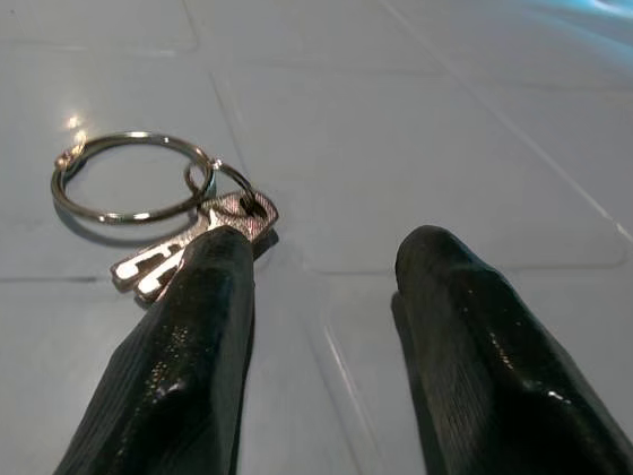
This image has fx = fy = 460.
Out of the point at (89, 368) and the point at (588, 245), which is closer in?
The point at (89, 368)
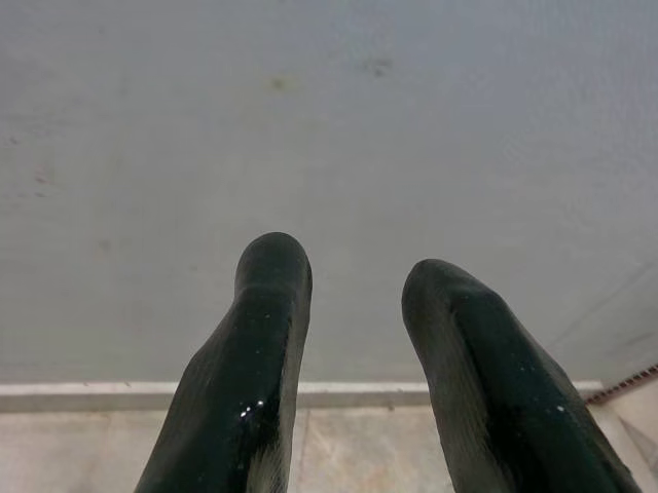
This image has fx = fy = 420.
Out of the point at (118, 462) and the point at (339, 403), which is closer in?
The point at (118, 462)
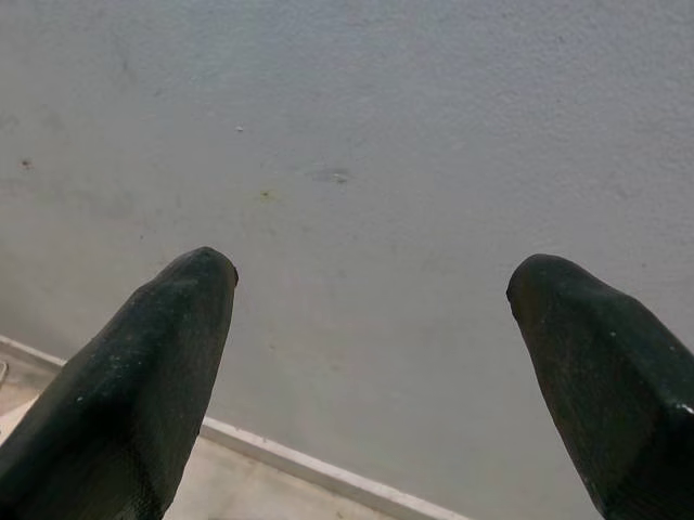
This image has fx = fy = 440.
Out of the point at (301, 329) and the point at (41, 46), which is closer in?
The point at (41, 46)
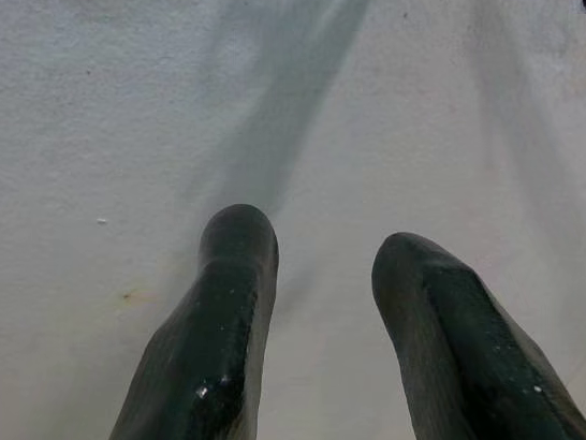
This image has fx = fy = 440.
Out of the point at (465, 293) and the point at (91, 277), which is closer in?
The point at (465, 293)
